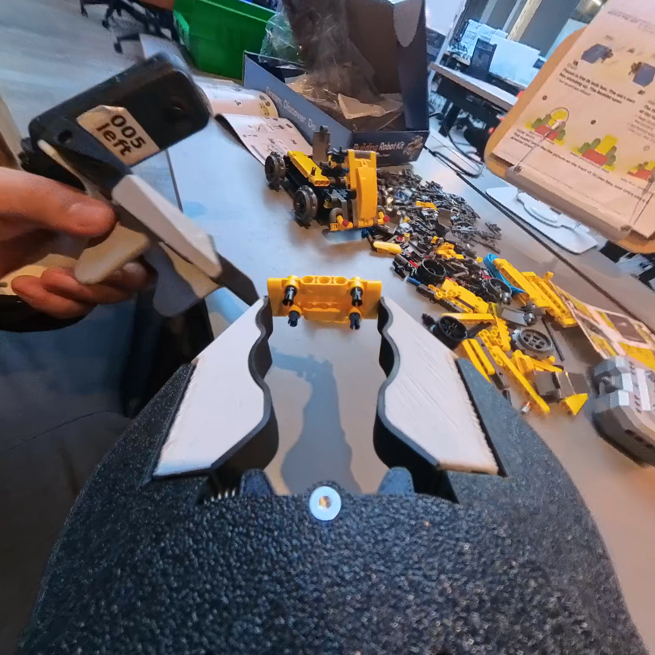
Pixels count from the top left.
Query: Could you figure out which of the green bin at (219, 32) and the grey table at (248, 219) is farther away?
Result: Farther: the green bin
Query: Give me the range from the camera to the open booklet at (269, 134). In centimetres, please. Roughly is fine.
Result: The open booklet at (269, 134) sits about 45 cm away.
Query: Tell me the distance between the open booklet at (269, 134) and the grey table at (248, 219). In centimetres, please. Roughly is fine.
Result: Just about 24 cm.
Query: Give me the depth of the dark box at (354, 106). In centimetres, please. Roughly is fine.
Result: About 44 cm from the camera.
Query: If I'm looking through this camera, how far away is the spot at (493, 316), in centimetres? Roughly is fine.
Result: Roughly 31 cm from the viewpoint.
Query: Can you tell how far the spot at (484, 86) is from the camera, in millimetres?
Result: I'd estimate 2057 mm.
